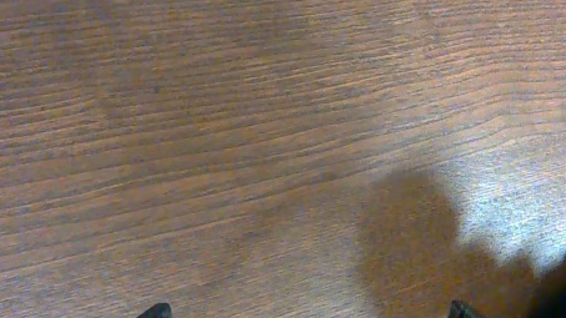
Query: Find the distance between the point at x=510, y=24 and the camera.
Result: ~213 mm
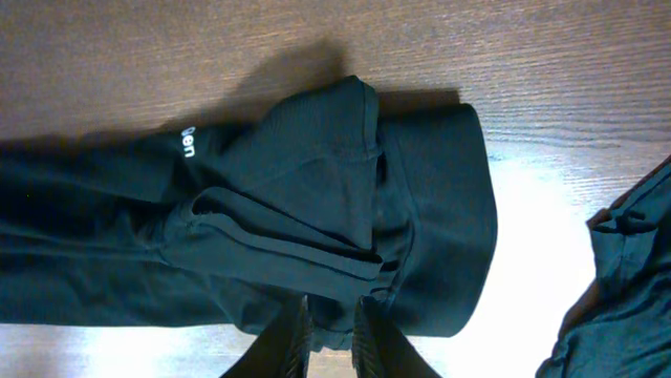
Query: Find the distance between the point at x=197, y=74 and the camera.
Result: ~245 mm
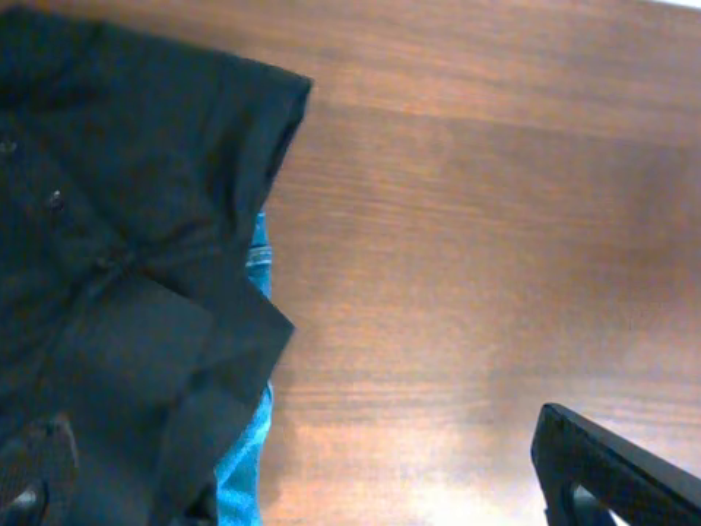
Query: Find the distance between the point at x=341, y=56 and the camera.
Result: ~427 mm
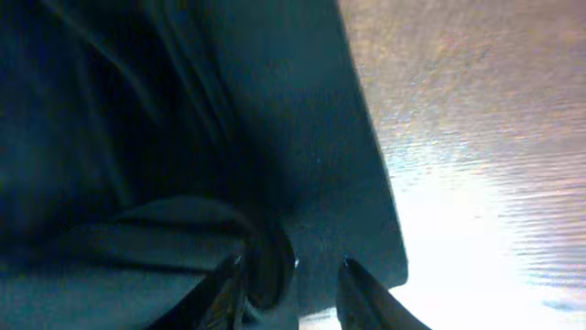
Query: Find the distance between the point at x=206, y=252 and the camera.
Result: ~142 mm
